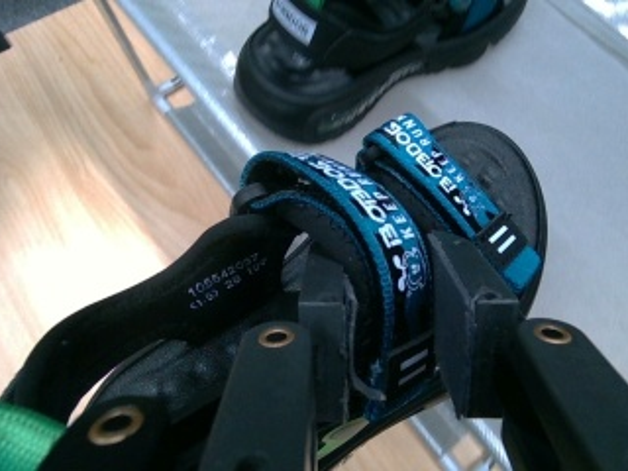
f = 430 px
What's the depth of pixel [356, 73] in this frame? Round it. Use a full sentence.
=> Pixel [356, 73] sits 21 centimeters from the camera.
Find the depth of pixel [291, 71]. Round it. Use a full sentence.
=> From the lens, pixel [291, 71] is about 21 centimeters away.
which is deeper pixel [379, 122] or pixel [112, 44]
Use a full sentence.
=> Between pixel [379, 122] and pixel [112, 44], the more distant from the lens is pixel [112, 44].
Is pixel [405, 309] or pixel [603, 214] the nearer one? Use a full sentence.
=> Pixel [405, 309] and pixel [603, 214] differ in depth, and the closer of them is pixel [405, 309].
